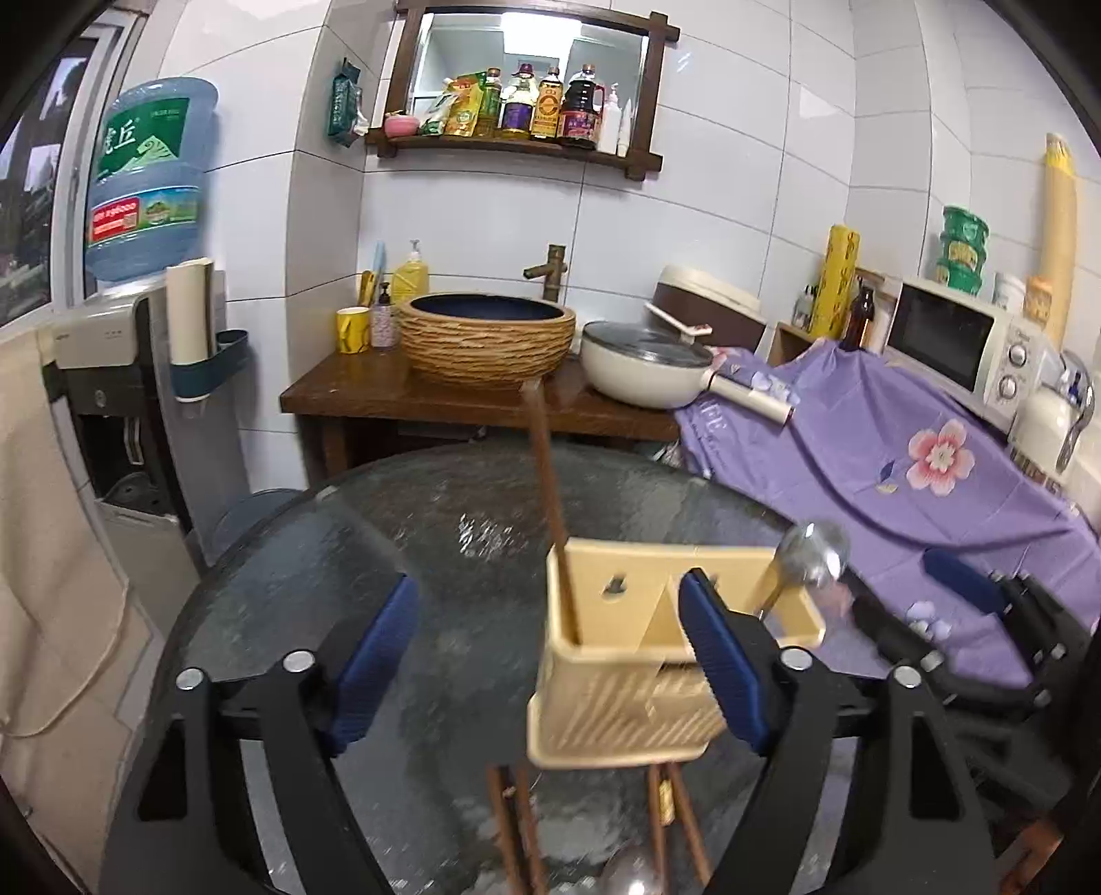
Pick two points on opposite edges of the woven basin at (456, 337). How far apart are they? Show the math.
Real size ≈ 33.2 cm
Opposite edges: (401, 334), (569, 345)
Apparent size = sqrt((569 - 401)^2 + (345 - 334)^2) = 168 px
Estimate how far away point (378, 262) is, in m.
0.958
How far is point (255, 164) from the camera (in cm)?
50.4
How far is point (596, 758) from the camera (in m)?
0.237
